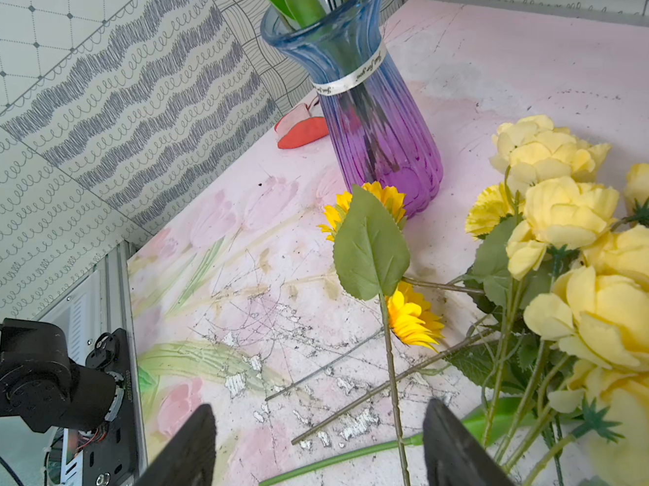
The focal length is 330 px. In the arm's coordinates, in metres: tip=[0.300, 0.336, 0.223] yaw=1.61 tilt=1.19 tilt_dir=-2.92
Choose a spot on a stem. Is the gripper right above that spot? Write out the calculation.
Stem: at (399, 431)
Going straight down, the gripper lands at: (433, 484)
Offset right in the image ≈ -0.012 m
Offset up in the image ≈ 0.026 m
Image right, in the arm's axes = (cos(yaw), sin(yaw)) = (cos(1.61), sin(1.61)) = (-0.039, 0.999)
Image up, in the arm's axes = (-sin(yaw), cos(yaw)) = (-0.999, -0.039)
Move = offset right × image right + offset up × image up = -0.012 × (-0.039, 0.999) + 0.026 × (-0.999, -0.039) = (-0.026, -0.013) m
Goal = tip + move = (0.300, 0.336) + (-0.026, -0.013) = (0.274, 0.323) m
Length of the move = √((-0.026)² + (-0.013)²) = 0.029 m
Lined up (within 0.02 m)? 0.029 ≥ 0.02, so no
